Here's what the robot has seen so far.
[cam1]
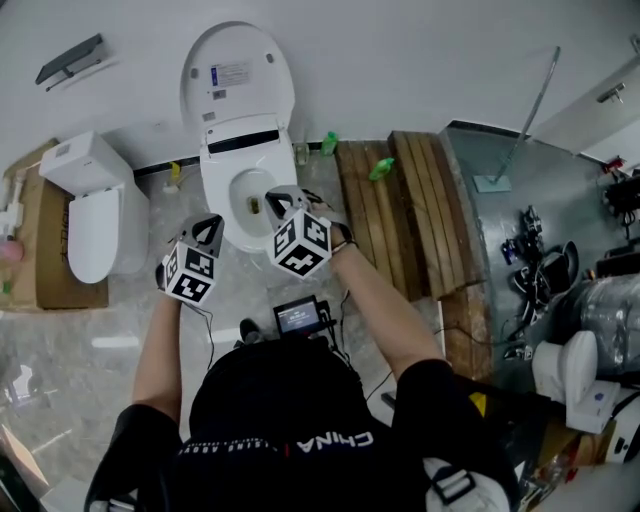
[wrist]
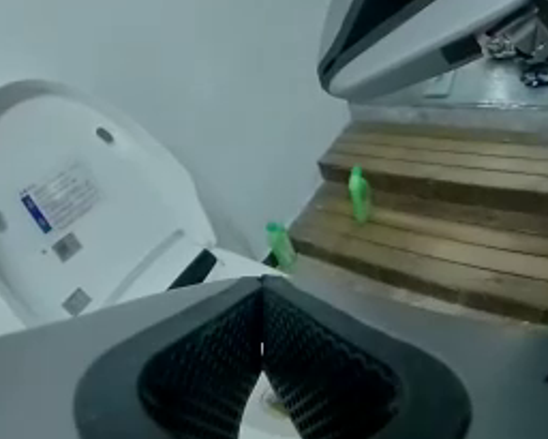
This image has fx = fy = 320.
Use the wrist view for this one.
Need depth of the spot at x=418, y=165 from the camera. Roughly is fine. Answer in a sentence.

The camera is separated from the spot at x=418, y=165 by 1211 millimetres.

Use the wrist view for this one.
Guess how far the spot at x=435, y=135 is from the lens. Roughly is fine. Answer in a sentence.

The distance between the lens and the spot at x=435, y=135 is 1276 millimetres.

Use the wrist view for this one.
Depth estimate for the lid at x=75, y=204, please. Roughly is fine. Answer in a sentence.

The distance between the lens and the lid at x=75, y=204 is 586 millimetres.

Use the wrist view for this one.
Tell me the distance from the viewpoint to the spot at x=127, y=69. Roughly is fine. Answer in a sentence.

The spot at x=127, y=69 has a depth from the camera of 669 millimetres.

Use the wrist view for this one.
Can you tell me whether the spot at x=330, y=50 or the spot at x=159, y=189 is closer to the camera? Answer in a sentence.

Between the spot at x=330, y=50 and the spot at x=159, y=189, the one closer to the camera is the spot at x=330, y=50.

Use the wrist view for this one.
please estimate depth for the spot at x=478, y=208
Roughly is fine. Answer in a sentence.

The range from the camera to the spot at x=478, y=208 is 1089 millimetres.

